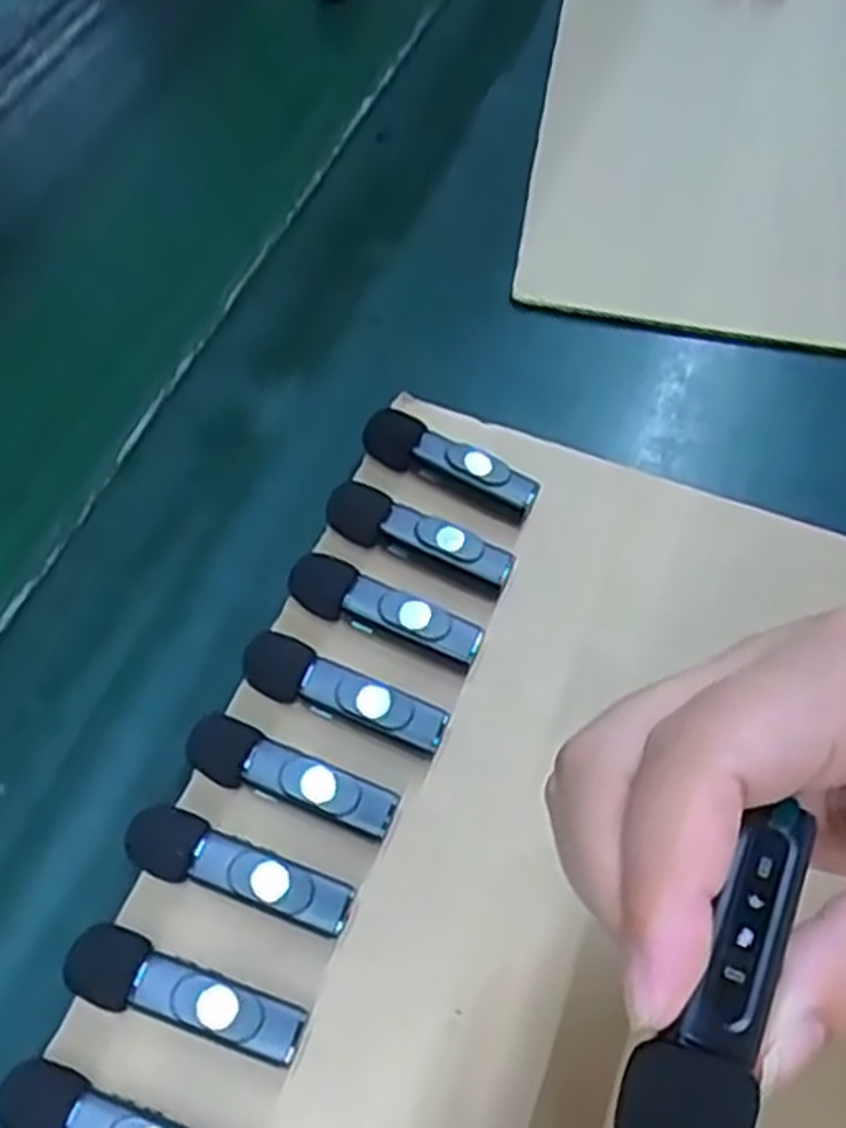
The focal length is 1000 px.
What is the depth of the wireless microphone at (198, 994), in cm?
26.3
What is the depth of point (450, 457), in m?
0.34
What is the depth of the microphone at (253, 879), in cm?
28.1
